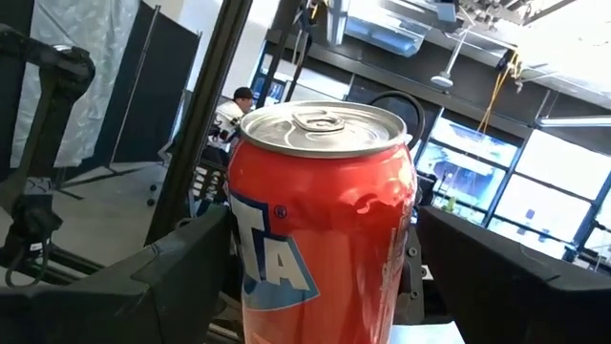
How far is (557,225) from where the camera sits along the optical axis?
380.8 centimetres

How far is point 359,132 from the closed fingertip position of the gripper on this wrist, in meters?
0.03

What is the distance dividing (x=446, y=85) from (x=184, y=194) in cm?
383.3

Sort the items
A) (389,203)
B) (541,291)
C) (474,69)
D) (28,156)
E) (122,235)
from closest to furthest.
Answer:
(541,291) < (389,203) < (28,156) < (122,235) < (474,69)

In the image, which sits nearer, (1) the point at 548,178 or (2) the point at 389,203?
(2) the point at 389,203

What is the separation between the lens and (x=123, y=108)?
274.3 cm

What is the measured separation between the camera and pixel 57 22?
78.22 inches

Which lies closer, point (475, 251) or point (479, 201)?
point (475, 251)

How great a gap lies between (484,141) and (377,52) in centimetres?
176.5

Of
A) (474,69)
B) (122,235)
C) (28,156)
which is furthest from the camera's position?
(474,69)

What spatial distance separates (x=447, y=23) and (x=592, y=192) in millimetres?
2747

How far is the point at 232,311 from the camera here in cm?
15.5

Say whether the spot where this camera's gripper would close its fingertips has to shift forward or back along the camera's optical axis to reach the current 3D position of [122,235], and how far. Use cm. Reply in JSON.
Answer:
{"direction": "forward", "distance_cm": 206.4}

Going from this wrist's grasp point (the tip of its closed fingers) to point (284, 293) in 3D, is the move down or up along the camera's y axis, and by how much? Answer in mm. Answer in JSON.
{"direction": "down", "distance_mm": 24}

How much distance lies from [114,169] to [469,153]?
4.07m

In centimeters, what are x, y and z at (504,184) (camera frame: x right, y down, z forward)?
(254.6, 19.9, 388.8)

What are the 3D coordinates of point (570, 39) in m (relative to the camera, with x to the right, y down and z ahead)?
(2.544, -1.233, 2.916)

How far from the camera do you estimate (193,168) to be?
19.99 inches

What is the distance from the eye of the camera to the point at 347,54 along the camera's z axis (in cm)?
388.9

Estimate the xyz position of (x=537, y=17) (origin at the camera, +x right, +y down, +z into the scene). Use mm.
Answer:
(2121, -1375, 2777)

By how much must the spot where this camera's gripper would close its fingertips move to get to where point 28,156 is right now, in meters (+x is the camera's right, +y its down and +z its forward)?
(-0.519, -0.042, 0.454)

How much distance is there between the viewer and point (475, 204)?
3.96 metres

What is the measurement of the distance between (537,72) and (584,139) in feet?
3.43

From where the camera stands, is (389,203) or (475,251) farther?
(389,203)

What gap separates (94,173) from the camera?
278.5 centimetres

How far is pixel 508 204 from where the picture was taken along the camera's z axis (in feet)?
12.86

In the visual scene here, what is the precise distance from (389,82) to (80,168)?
3.39 metres
